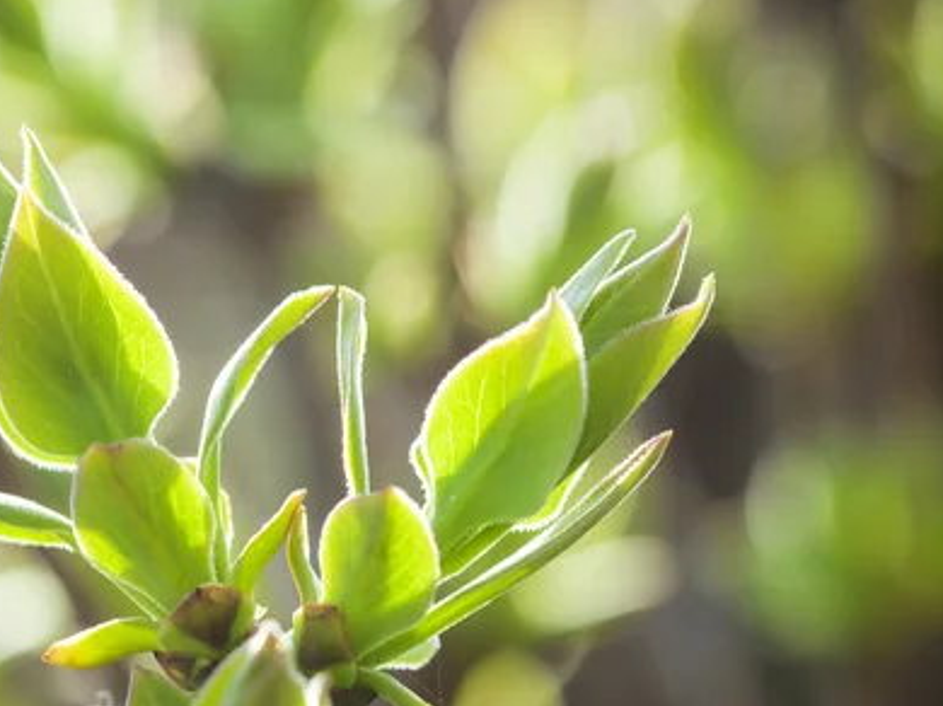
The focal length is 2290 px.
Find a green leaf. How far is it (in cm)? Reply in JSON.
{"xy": [528, 552], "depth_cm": 16.4}
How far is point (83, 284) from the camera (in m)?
0.168
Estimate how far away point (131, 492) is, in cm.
16.5
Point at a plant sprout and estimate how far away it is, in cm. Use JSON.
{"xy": [209, 583], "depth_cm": 17.1}
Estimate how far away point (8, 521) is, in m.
0.172
